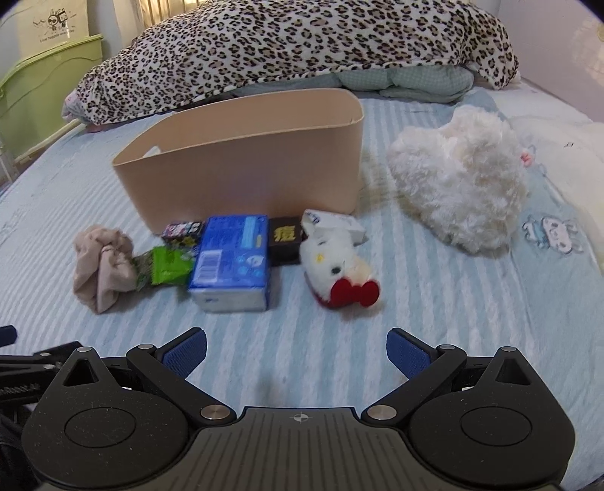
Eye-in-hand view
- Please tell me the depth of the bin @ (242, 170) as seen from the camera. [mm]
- 257 mm
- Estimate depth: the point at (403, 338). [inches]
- 4.6 in
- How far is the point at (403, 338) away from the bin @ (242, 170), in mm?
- 213 mm
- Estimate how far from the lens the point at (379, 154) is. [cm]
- 42.2 cm
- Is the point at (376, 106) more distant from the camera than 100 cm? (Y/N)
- N
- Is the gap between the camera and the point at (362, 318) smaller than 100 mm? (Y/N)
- N
